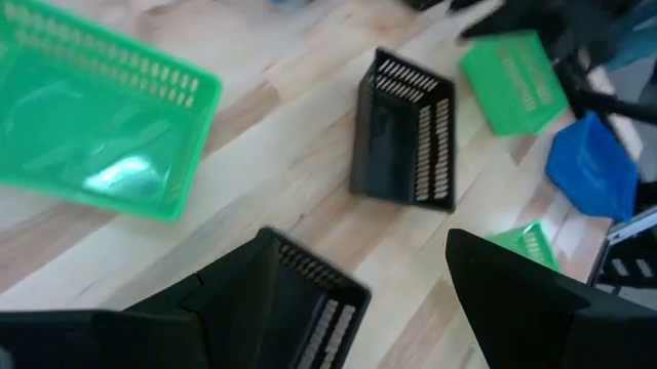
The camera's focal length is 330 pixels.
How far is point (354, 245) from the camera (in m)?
0.346
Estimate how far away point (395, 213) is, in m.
0.379
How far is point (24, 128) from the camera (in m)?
0.235
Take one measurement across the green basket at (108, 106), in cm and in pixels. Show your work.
Physical size ≈ 11.3 cm
Edge pixels: (70, 199), (113, 33)
Size in pixels = √((113 − 70)² + (199 − 33)²) = 171 px
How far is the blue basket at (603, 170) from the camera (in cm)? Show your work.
Physical size ≈ 17.7 cm
Edge pixels: (561, 132), (631, 216)
Size in pixels = √((631 − 561)² + (216 − 132)²) = 109 px
Depth = focal length × physical size / size in pixels = 330 × 17.7 / 109 = 53.6 cm
